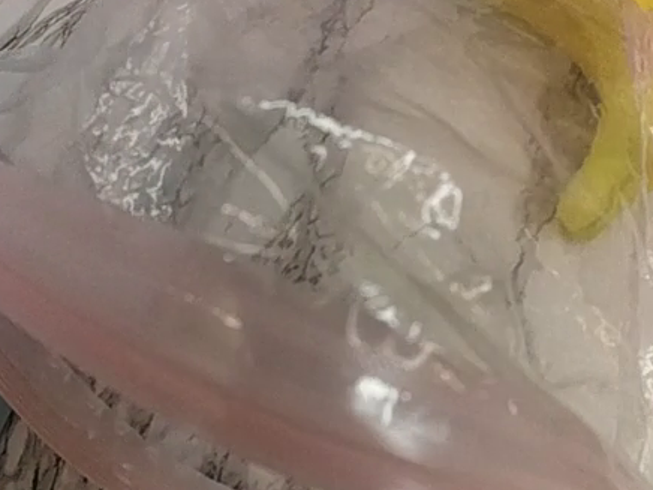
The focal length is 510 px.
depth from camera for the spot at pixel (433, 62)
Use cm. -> About 20.2 centimeters
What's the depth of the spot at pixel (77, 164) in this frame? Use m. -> About 0.202 meters
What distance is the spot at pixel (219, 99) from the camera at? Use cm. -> About 20.6 centimeters
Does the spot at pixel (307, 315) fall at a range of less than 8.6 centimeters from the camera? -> No
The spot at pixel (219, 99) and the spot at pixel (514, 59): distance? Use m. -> About 0.127 meters
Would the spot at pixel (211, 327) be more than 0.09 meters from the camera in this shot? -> Yes
